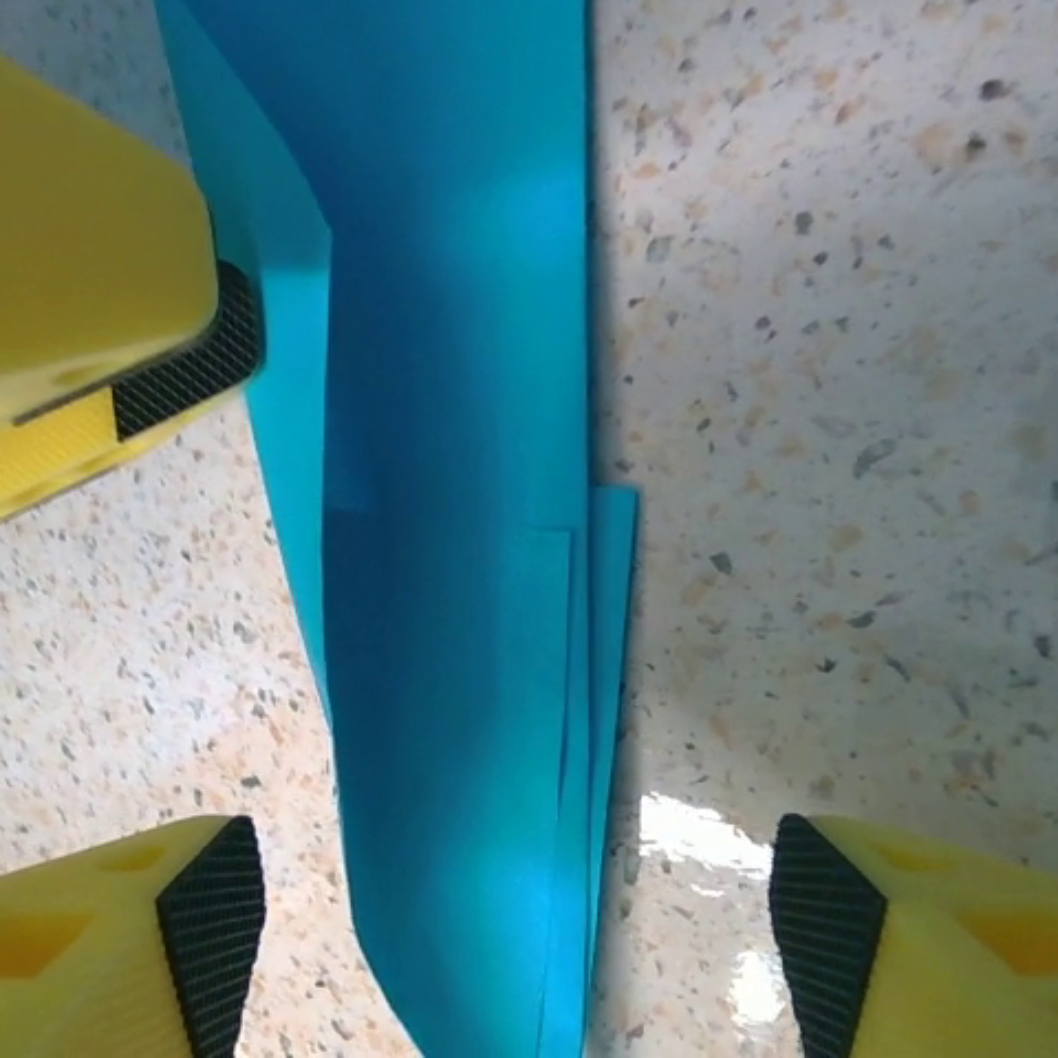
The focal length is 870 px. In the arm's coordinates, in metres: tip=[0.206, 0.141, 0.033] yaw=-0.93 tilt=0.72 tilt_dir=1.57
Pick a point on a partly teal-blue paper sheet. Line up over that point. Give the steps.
Partly teal-blue paper sheet: at (391, 148)
Spot straight below the gripper: (637, 784)
Gap right in the image ~ -0.038 m
Gap up in the image ~ 0.092 m
Image right, in the arm's axes = (cos(yaw), sin(yaw)) = (cos(-0.93), sin(-0.93)) = (0.598, -0.802)
Image up, in the arm's axes = (-sin(yaw), cos(yaw)) = (0.802, 0.598)
Move = gap right * image right + gap up * image up = -0.038 * (0.598, -0.802) + 0.092 * (0.802, 0.598) = (0.051, 0.085) m
Target = tip + move = (0.206, 0.141) + (0.051, 0.085) = (0.257, 0.226) m
Distance to move = sqrt(0.051**2 + 0.085**2) = 0.099 m
Already lined up (within 0.02 m)? 0.099 >= 0.02, so no
